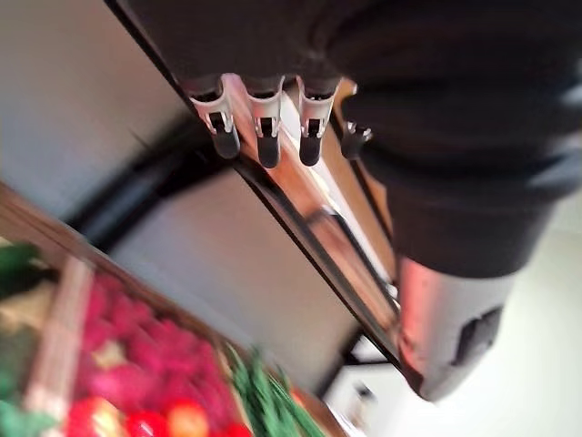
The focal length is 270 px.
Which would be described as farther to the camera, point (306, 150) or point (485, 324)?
point (306, 150)

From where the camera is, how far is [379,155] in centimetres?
6.5

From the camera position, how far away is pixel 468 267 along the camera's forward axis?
0.065 meters

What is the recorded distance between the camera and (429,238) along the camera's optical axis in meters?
0.066

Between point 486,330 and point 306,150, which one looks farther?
point 306,150

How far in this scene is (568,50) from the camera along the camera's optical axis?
37 millimetres

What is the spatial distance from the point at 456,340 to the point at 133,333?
491 millimetres

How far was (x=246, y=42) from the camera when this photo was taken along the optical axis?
0.076 meters

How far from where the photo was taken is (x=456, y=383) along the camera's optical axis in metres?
0.104

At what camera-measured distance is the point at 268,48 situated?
0.244 feet

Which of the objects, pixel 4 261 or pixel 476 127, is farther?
pixel 4 261

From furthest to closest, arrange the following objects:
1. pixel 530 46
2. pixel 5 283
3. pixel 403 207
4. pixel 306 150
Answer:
pixel 5 283 > pixel 306 150 > pixel 403 207 > pixel 530 46

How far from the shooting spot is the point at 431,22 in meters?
0.042

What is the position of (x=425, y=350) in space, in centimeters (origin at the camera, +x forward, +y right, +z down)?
(9.9, 4.5, 4.5)

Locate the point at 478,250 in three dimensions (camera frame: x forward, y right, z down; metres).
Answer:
(0.061, 0.040, 0.006)

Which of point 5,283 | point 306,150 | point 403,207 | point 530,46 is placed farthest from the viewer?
point 5,283

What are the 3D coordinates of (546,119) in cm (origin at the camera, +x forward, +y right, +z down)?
(4.3, 3.9, -1.7)

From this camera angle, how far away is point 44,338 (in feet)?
1.057

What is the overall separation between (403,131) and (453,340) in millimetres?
62

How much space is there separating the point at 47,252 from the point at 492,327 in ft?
1.894

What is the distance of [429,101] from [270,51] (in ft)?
0.160

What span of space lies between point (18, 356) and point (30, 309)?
78 millimetres

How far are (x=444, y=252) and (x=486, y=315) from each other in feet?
0.079
